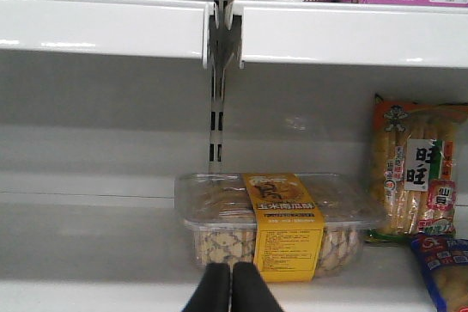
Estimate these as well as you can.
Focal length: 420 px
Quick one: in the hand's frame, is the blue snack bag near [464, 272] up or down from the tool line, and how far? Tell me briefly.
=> The gripper should go 18.5 centimetres down.
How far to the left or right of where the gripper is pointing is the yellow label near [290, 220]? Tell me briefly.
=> Best guess: 6.6 centimetres right.
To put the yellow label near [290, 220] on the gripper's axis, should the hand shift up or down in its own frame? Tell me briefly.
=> Go down.
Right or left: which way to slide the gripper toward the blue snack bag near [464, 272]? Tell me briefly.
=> Right for the blue snack bag near [464, 272].
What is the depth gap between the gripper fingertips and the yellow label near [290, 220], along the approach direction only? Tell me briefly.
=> 30.4 centimetres in the pointing direction.
